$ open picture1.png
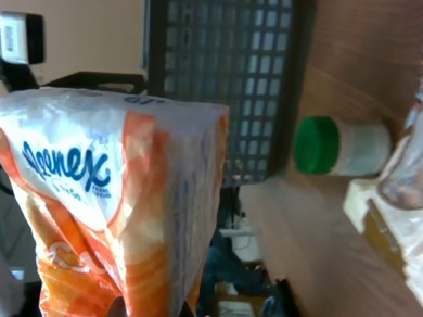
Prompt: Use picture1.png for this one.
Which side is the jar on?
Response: Right

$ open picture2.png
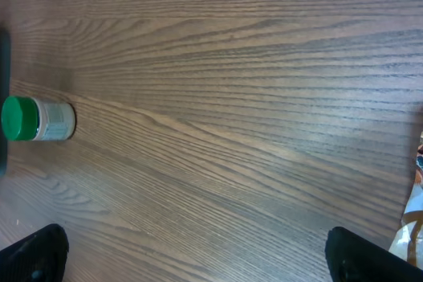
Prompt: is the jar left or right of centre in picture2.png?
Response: Left

